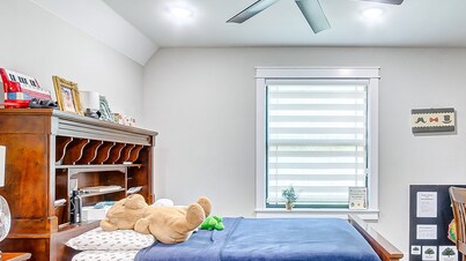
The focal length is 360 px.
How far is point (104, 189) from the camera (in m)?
3.120
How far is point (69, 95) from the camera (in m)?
2.766
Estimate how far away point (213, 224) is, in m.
3.051
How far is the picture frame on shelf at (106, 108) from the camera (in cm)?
320.2
